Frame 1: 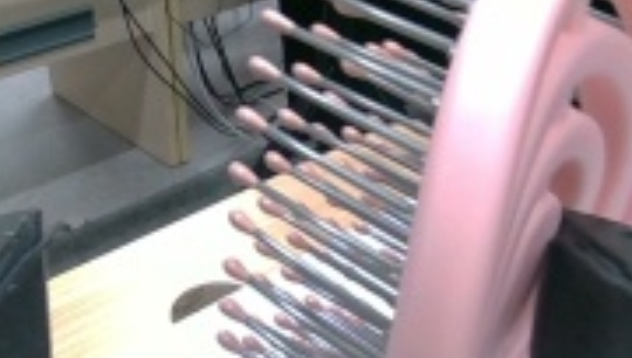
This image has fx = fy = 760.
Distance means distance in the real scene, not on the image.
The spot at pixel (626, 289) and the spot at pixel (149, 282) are 14.0 inches apart.
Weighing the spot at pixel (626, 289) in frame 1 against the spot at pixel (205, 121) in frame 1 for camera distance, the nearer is the spot at pixel (626, 289) in frame 1.
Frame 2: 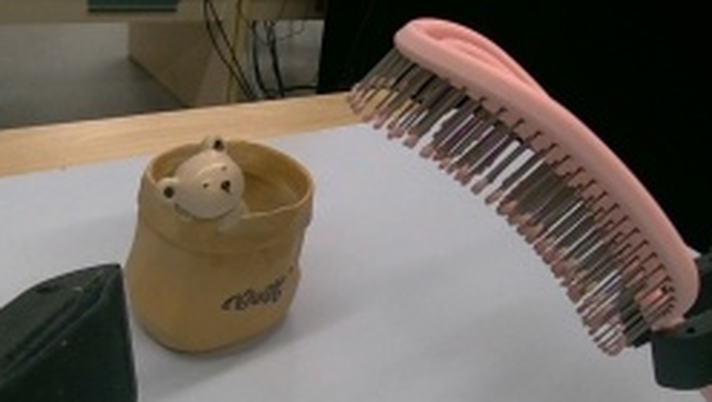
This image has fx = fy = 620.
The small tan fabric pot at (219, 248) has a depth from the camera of 10.3 inches.
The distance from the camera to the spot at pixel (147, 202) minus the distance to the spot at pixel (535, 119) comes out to 4.3 inches.
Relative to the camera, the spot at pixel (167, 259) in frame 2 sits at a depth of 10.6 inches.
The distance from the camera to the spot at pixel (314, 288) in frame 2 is 14.0 inches.
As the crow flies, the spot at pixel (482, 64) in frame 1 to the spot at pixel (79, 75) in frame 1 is 76.1 inches.
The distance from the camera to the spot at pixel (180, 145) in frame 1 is 66.5 inches.
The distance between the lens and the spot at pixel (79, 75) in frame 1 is 74.3 inches.
